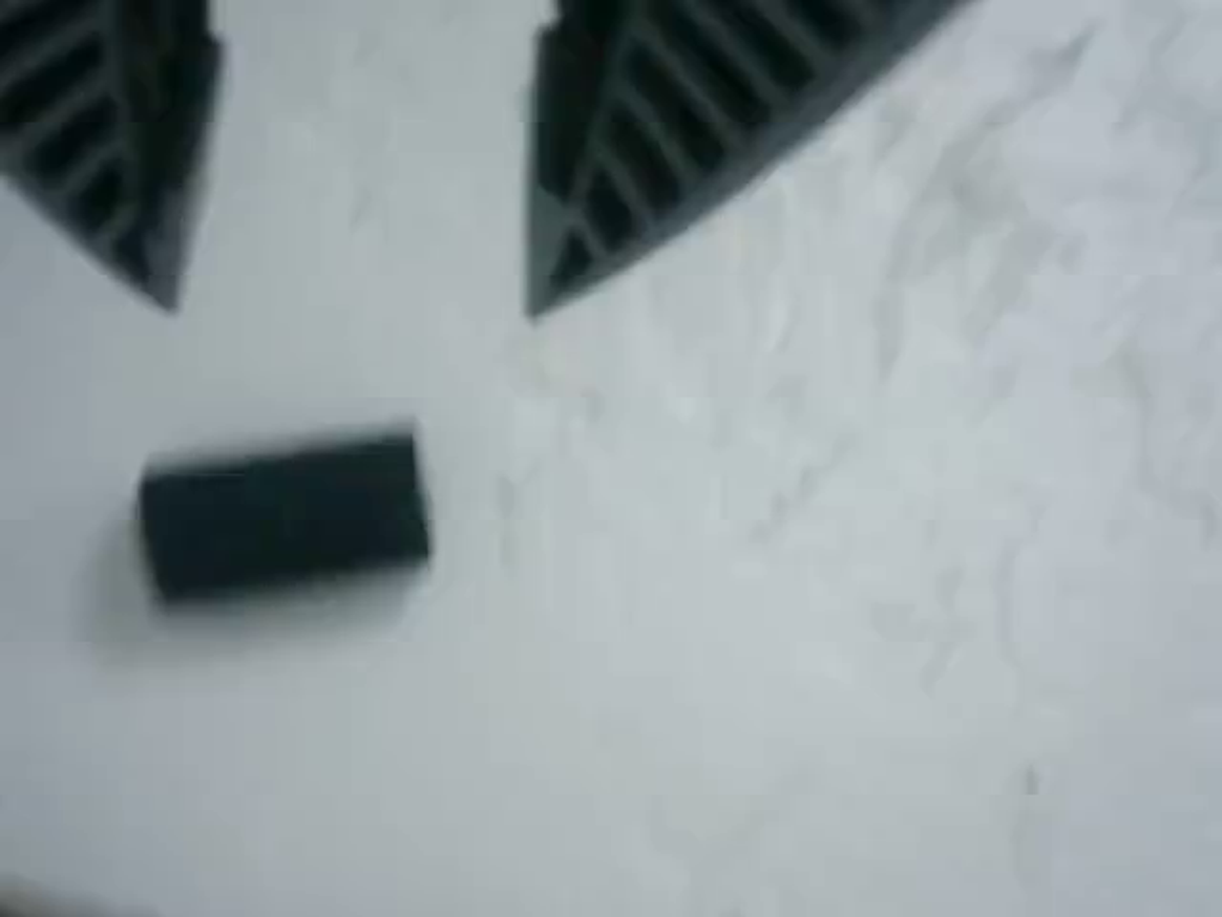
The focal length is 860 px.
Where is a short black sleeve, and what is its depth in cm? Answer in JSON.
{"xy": [283, 512], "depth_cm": 22.9}
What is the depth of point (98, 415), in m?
0.257
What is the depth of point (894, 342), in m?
0.222
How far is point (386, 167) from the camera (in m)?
0.232
